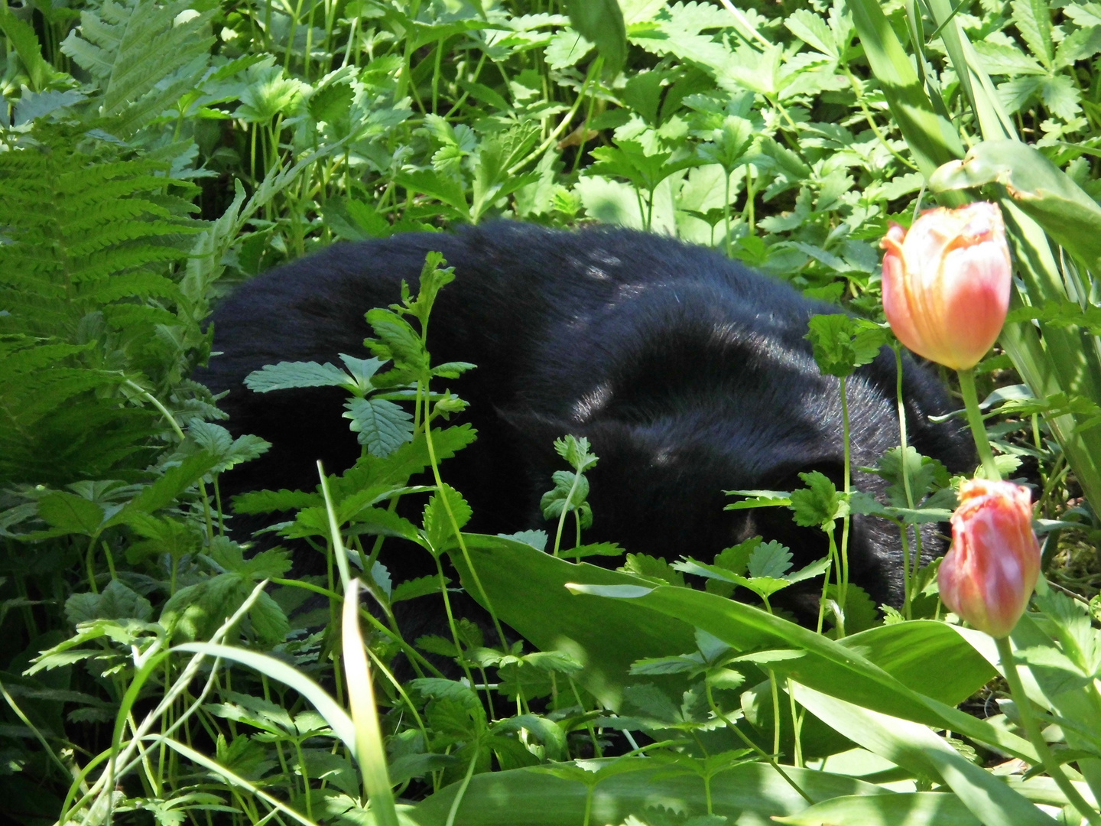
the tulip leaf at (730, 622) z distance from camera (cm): 70.3
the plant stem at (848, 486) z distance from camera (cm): 79.6
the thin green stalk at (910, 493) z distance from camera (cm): 78.2
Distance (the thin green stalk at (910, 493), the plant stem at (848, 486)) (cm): 3.0
